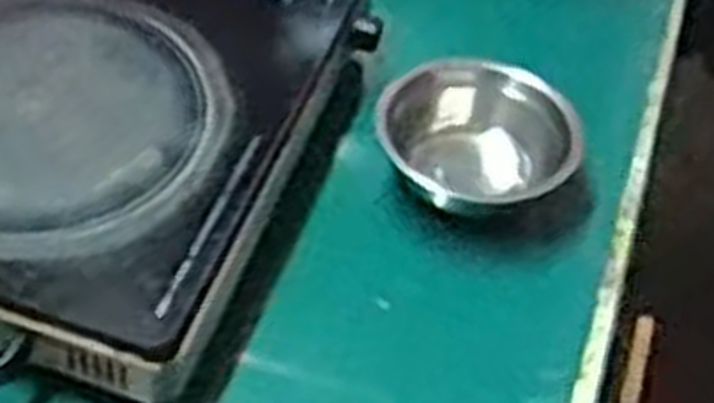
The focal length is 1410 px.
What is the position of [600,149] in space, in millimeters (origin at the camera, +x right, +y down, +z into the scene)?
(196, -43, 1188)

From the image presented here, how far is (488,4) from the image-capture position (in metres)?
1.166

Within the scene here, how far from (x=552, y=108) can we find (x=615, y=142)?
212 millimetres

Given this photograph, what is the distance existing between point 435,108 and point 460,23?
0.234 m

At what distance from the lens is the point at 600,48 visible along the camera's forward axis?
45.53 inches

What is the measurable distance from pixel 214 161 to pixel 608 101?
435 mm

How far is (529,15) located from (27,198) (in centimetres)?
50.1

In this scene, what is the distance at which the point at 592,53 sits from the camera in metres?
1.160

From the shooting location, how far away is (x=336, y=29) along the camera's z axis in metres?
1.027

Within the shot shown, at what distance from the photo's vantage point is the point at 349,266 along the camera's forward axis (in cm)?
94.5

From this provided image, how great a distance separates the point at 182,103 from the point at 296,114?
74 mm

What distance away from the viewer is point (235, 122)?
0.872m

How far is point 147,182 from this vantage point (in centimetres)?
82.4

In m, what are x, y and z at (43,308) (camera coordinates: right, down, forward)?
(-0.173, 0.060, 0.765)

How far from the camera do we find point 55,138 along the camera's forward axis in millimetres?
853

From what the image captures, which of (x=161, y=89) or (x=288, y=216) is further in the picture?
(x=288, y=216)

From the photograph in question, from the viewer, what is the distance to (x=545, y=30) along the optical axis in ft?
3.824

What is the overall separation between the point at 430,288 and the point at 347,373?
82 mm

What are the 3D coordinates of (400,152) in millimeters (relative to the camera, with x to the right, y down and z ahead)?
(28, -33, 955)
